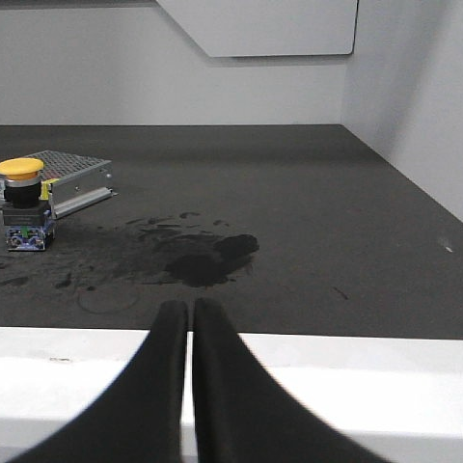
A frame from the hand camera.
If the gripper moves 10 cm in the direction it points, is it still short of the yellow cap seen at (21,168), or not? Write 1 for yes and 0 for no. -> 1
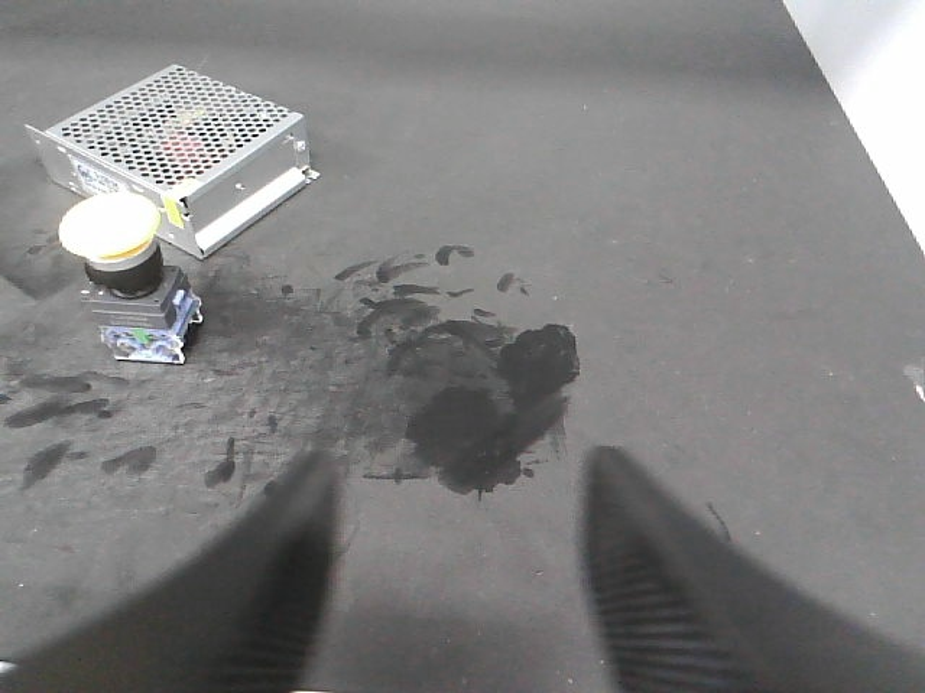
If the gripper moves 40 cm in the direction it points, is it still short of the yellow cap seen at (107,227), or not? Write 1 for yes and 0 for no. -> 0
